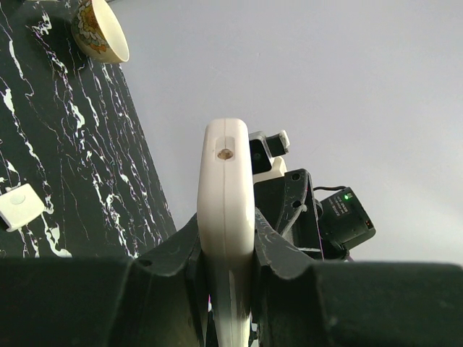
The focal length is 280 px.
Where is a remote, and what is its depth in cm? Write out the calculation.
Position in the image: (226, 188)
Opposite edges: (199, 232), (254, 232)
Apparent span = 254 − 199 = 55 px
True span ≈ 1.6 cm
Depth = focal length × true span ÷ apparent span = 280 × 1.6 ÷ 55 = 8.1 cm
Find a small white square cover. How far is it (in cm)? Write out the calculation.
Position in the image: (18, 206)
Opposite edges: (11, 190), (28, 222)
Apparent span = √((28 − 11)² + (222 − 190)²) = 36 px
True span ≈ 3.6 cm
Depth = focal length × true span ÷ apparent span = 280 × 3.6 ÷ 36 = 28.0 cm
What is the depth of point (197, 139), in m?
0.76
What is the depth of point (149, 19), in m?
0.72
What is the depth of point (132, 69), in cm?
73.8
